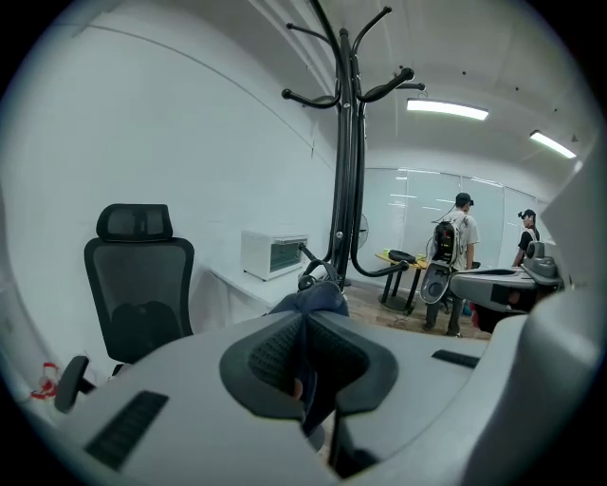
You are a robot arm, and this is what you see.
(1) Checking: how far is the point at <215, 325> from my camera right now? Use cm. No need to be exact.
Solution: about 102 centimeters
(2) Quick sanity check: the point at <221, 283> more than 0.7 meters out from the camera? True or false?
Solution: true
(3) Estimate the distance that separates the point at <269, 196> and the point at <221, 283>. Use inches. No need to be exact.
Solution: about 37 inches
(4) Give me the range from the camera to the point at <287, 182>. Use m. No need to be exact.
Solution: about 1.60 meters
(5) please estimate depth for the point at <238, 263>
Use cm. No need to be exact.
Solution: about 118 centimeters
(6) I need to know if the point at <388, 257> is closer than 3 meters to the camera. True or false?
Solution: true
